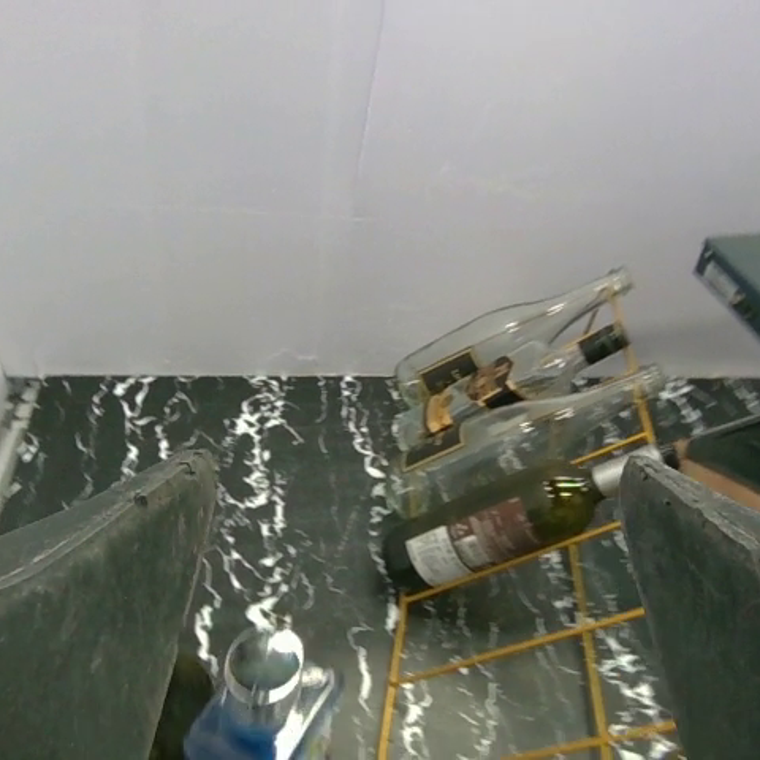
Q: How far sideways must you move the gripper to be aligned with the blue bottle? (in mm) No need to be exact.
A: left 67
